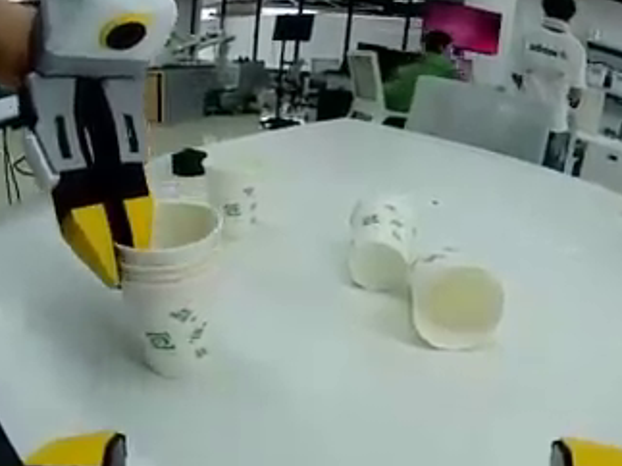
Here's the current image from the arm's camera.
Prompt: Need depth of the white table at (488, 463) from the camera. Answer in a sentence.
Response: The distance from the camera to the white table at (488, 463) comes out to 19.6cm.

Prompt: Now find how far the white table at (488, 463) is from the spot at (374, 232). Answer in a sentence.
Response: The 3D distance between the spot at (374, 232) and the white table at (488, 463) comes to 21.9cm.

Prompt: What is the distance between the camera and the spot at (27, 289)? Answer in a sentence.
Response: The spot at (27, 289) appears at a camera distance of 31.4cm.

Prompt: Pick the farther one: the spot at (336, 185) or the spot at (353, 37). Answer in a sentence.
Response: Comparing the spot at (353, 37) and the spot at (336, 185), the more distant object is the spot at (353, 37).

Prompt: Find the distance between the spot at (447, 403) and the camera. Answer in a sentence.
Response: The distance from the camera to the spot at (447, 403) comes out to 24.1cm.

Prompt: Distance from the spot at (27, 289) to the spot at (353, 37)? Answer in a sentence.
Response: The vector from the spot at (353, 37) to the spot at (27, 289) has a length of 513.8cm.

